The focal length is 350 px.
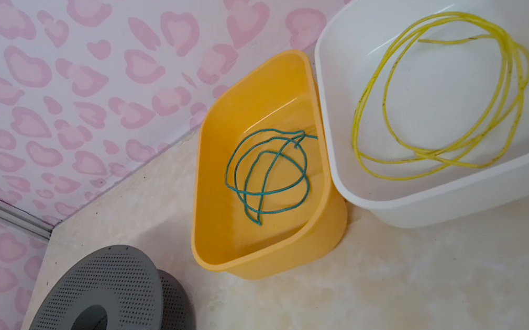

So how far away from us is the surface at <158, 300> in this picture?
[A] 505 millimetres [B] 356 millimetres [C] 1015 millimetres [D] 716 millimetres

B

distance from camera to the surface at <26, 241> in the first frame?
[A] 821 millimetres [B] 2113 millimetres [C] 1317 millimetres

A

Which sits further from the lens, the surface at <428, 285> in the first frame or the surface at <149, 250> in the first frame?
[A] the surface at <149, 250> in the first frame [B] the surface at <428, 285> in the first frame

A

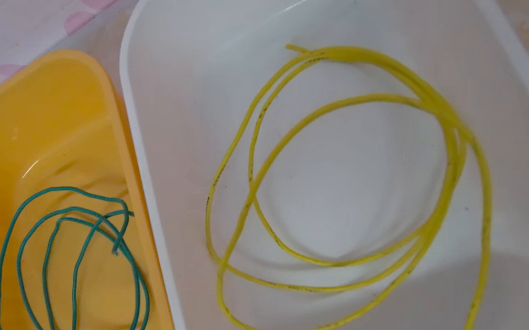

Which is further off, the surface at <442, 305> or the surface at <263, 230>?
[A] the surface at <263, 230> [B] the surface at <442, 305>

A

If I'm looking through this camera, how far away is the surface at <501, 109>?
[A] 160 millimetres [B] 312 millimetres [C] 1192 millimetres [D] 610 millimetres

A

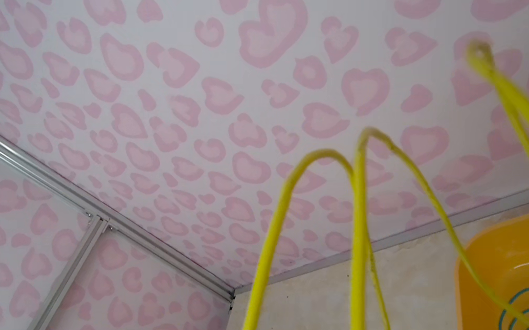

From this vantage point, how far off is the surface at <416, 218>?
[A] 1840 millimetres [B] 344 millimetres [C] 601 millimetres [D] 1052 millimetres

C

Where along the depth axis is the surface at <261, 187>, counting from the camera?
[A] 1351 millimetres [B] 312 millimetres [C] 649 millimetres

C

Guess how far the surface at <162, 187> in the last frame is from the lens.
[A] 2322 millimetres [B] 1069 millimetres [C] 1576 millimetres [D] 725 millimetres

D

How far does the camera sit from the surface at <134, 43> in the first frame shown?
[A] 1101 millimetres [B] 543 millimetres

B

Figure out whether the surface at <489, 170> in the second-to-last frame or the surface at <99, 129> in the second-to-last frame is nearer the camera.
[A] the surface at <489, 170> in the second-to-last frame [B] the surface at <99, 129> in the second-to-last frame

A

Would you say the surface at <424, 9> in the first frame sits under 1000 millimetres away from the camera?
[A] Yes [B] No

A

